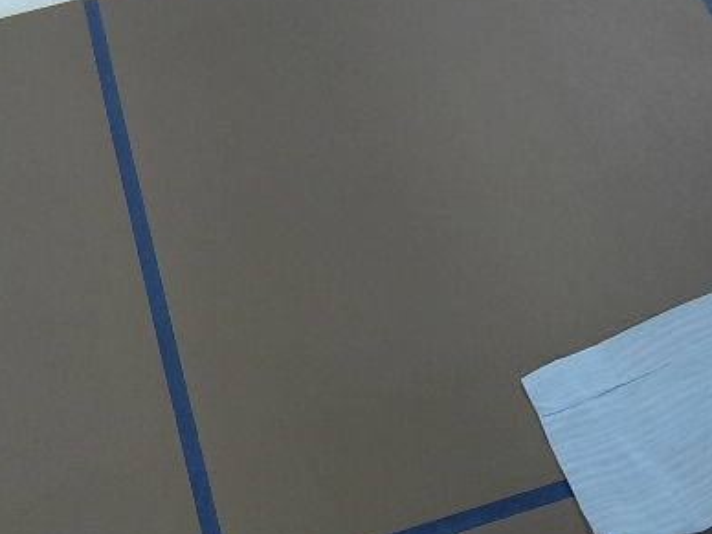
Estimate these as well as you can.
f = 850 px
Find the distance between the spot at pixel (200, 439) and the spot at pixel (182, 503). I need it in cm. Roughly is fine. 4 cm
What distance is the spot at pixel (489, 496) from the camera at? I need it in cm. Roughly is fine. 46 cm
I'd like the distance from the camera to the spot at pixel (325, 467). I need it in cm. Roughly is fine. 47 cm
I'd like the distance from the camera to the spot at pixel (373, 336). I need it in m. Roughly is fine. 0.49 m
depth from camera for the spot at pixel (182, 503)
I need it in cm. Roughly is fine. 46 cm
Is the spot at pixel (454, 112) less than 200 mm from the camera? no
